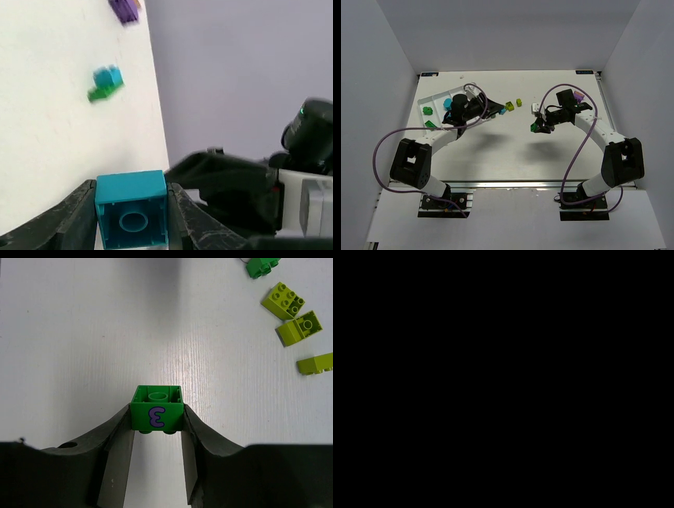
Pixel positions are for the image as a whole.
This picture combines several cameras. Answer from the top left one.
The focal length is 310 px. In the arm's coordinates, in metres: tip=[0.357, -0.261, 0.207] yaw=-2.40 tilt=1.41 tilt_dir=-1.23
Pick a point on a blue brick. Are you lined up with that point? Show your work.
Blue brick: pixel (130, 198)
Where the gripper would land if it went straight down: (132, 188)
Gap right in the image ≈ -0.014 m
Gap up in the image ≈ -0.006 m
Image right, in the arm's axes = (cos(yaw), sin(yaw)) = (cos(-2.40), sin(-2.40)) = (-0.737, -0.675)
Image up, in the arm's axes = (-sin(yaw), cos(yaw)) = (0.675, -0.737)
Move = gap right * image right + gap up * image up = -0.014 * (-0.737, -0.675) + (-0.006) * (0.675, -0.737) = (0.006, 0.014) m
New position = tip + move = (0.357, -0.261) + (0.006, 0.014) = (0.363, -0.247) m
Length of the move = sqrt(0.006^2 + 0.014^2) = 0.015 m
Lined up (within 0.02 m)? 0.015 < 0.02, so yes
